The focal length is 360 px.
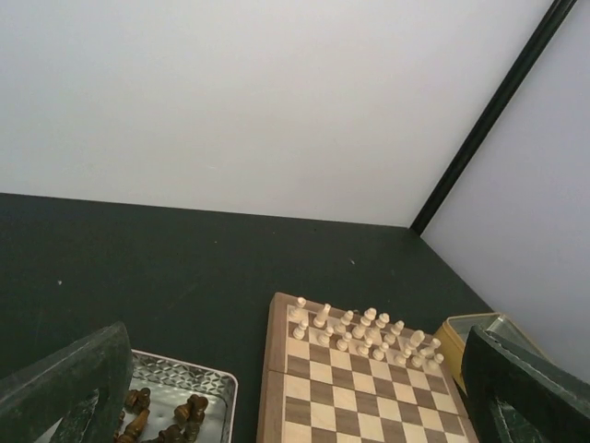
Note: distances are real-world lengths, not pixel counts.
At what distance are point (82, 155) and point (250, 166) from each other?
29.4cm

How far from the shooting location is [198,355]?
0.448m

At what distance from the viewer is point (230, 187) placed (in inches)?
29.16

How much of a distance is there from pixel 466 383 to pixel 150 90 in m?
0.611

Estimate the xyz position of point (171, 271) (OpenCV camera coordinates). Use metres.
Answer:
(-0.191, 0.073, 0.550)

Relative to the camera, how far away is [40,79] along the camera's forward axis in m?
0.510

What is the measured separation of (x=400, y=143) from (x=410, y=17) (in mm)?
268

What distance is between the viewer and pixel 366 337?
547 mm

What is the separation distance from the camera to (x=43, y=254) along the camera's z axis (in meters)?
0.490

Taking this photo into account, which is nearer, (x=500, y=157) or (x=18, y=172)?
(x=18, y=172)

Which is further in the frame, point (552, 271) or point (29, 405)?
point (552, 271)

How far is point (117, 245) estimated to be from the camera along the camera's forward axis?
1.825ft

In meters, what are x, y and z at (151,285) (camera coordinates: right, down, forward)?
(-0.206, 0.088, 0.513)

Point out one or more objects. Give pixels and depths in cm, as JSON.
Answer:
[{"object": "board", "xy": [369, 398], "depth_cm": 45.6}]

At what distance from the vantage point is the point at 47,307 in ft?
1.401

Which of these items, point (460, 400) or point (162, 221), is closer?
point (460, 400)

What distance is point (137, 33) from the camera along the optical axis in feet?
1.711
